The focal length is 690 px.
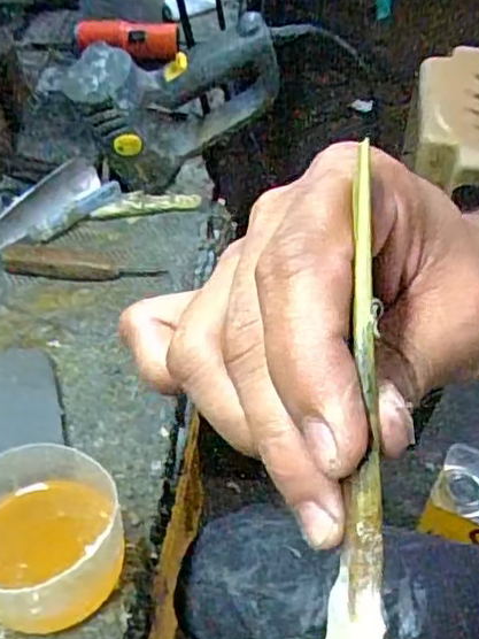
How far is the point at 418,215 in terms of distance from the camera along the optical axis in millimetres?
182

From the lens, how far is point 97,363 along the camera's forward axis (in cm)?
56.2

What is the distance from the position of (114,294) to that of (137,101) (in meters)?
0.201

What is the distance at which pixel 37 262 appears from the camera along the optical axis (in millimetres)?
632

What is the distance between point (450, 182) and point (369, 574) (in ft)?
3.363

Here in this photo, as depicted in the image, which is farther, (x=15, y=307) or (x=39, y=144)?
(x=39, y=144)

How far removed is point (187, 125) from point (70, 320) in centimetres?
25.1

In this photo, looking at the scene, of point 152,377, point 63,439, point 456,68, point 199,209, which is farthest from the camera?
point 456,68

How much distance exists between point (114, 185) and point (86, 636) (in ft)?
1.389

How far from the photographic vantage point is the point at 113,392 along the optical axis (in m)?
0.537

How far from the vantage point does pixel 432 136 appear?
1.084 meters

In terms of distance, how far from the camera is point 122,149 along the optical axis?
704 mm

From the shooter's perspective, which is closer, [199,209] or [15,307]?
[15,307]

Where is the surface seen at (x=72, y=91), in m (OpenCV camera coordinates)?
(-0.157, -0.215, 0.674)

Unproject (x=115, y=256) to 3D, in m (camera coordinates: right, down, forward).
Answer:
(-0.113, -0.057, 0.643)

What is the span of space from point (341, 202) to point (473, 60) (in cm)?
120.0

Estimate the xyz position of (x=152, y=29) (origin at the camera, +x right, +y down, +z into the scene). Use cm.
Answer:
(-10.5, -35.2, 86.3)

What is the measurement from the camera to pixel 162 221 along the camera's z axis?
2.190 feet

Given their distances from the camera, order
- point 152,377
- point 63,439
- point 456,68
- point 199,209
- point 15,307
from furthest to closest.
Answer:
point 456,68 → point 199,209 → point 15,307 → point 63,439 → point 152,377

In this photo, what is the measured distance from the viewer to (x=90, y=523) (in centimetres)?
42.9

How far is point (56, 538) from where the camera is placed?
0.423 metres

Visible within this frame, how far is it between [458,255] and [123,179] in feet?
1.888
